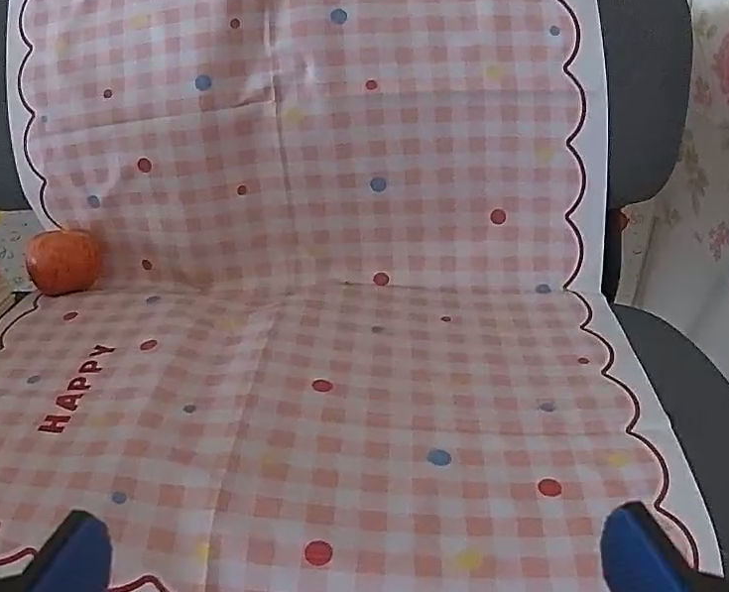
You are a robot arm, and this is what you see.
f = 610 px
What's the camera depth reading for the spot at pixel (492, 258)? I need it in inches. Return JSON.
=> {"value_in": 22.9}
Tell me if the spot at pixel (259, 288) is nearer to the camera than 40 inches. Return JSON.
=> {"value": true}
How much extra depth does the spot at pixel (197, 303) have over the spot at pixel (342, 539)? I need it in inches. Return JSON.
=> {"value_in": 8.7}
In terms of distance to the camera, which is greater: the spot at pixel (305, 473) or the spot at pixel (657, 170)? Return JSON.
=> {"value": "spot at pixel (657, 170)"}
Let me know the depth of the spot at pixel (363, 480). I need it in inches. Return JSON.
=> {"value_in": 14.0}
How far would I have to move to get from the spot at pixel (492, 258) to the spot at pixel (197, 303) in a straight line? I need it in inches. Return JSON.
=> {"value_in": 11.0}
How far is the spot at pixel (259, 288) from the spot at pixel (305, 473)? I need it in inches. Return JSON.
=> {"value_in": 10.8}
